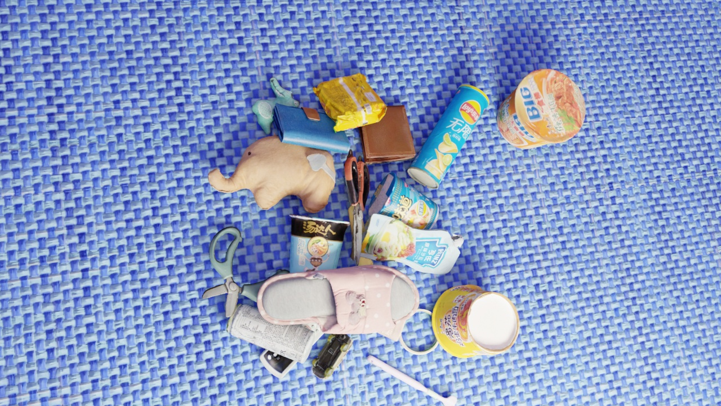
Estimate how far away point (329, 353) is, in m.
0.920
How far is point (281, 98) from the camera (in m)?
0.971
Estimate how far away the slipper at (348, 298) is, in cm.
86.4
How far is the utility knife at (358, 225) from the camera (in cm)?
99.2
